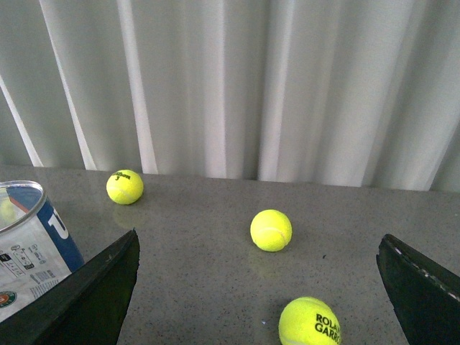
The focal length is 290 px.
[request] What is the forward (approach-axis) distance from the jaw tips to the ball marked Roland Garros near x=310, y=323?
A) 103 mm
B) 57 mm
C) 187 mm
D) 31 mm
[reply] A
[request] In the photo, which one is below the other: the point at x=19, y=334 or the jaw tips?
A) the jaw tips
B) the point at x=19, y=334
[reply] B
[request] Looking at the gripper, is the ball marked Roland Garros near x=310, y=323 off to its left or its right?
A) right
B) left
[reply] A
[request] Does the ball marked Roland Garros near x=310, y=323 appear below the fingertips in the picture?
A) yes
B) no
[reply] A
